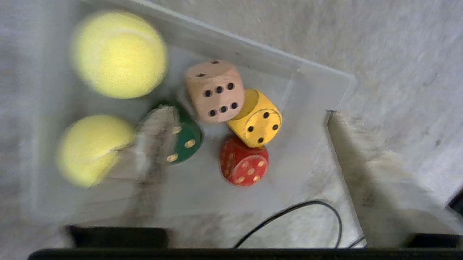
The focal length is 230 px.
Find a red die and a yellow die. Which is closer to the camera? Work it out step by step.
Red die: at (244, 164), depth: about 25.9 cm
Yellow die: at (258, 120), depth: about 23.4 cm
Compare the depths: 23.4 < 25.9
Closer to the camera: yellow die
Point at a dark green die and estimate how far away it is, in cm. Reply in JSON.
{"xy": [186, 139], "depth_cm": 21.2}
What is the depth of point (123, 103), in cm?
22.8
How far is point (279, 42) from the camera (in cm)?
26.6
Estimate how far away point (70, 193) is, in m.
0.203
